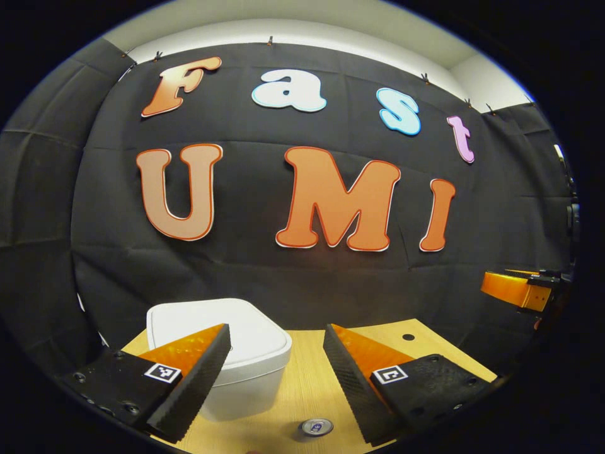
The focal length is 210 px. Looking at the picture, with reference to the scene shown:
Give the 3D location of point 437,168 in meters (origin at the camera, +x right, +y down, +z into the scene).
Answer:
(0.524, -0.251, 0.616)

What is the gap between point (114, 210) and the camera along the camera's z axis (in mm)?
446

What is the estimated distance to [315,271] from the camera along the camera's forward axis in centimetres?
60.1

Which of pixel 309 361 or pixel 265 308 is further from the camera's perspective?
pixel 265 308

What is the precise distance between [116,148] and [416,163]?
1.05 meters

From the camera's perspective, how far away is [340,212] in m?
0.58

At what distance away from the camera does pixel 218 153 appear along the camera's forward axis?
18.54 inches

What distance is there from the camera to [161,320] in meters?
0.25

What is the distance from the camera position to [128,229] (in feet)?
1.57

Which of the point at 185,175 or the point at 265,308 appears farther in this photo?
the point at 265,308

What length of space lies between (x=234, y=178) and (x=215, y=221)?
14.7 centimetres

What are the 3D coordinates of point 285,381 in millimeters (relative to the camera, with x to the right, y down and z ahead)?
(-28, 468, 390)

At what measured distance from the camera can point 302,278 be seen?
59.9 centimetres

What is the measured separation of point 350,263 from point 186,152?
617 millimetres

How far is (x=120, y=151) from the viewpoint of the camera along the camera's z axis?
426 millimetres

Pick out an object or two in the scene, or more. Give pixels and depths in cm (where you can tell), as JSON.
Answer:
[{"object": "white garbage bin", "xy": [227, 353]}, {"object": "pale wooden worktop", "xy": [309, 384], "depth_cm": 38.2}, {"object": "black cloth wall", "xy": [264, 270], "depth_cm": 57.9}, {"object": "pop can", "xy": [317, 427]}]

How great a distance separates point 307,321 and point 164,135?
0.85 metres
